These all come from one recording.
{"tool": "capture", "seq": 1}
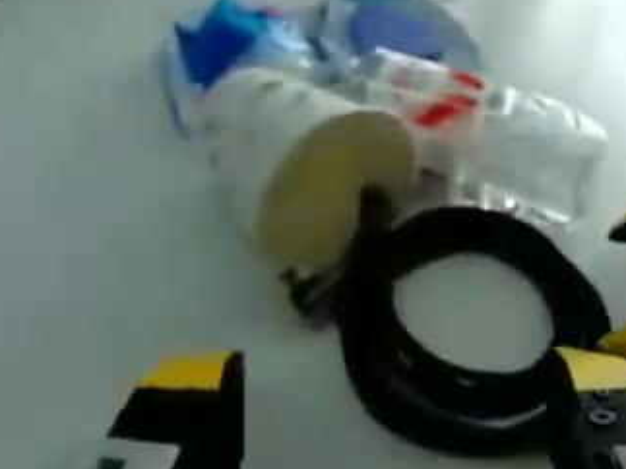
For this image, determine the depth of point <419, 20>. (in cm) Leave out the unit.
31.1
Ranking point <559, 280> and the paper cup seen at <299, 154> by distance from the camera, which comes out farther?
point <559, 280>
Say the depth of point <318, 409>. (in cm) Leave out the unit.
13.4
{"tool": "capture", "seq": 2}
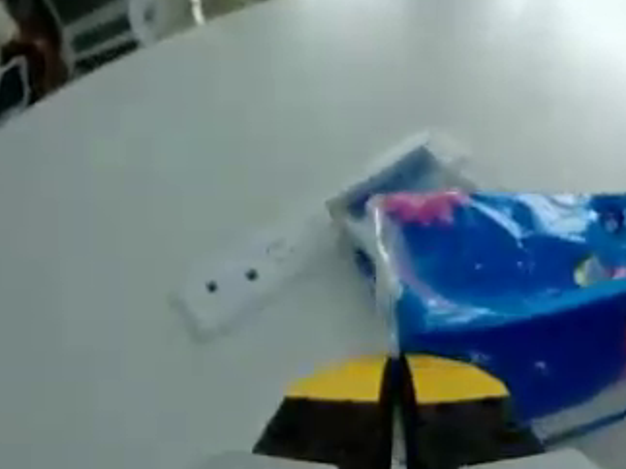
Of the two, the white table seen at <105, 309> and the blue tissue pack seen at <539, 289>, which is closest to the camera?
blue tissue pack
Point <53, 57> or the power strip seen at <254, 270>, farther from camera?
point <53, 57>
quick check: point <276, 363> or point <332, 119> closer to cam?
point <276, 363>
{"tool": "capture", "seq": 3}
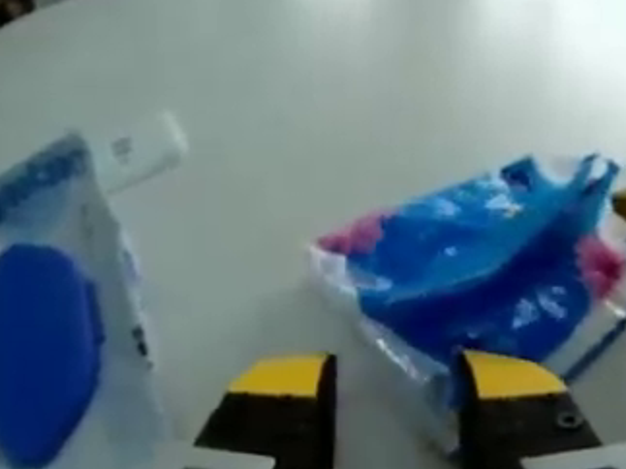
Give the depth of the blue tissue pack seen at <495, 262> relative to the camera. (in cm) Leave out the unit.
13.4
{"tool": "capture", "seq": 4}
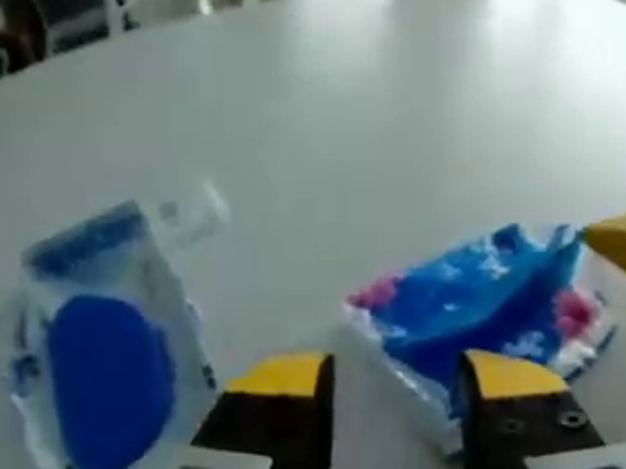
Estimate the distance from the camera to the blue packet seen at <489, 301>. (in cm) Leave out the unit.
18.3
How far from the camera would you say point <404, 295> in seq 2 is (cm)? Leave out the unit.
12.0
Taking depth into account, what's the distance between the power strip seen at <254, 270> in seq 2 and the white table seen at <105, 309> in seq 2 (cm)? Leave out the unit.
13.8
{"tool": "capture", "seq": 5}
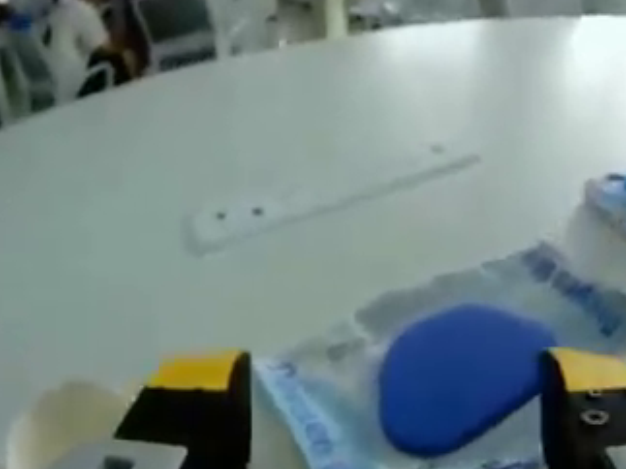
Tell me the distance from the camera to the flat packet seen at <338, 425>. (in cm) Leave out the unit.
19.0
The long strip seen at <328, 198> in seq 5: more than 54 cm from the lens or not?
No.
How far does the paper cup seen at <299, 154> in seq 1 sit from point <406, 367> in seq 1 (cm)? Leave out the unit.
7.8
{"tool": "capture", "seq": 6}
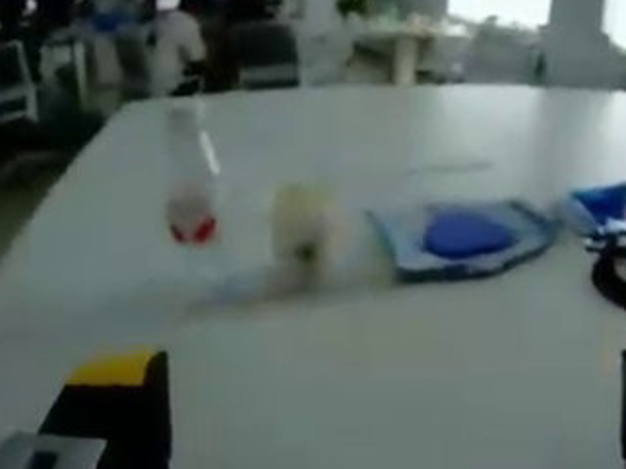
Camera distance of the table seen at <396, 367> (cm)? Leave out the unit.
29.9
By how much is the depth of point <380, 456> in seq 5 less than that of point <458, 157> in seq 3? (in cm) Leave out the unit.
4.7
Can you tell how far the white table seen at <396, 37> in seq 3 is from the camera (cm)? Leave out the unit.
33.6
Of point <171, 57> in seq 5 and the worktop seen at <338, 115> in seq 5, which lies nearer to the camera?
worktop seen at <338, 115> in seq 5
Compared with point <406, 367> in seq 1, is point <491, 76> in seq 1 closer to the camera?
No.
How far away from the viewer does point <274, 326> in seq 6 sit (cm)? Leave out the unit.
34.3
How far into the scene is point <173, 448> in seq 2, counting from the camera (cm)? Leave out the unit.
23.7
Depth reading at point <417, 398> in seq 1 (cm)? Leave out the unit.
12.5
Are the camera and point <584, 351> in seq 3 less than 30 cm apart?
Yes.
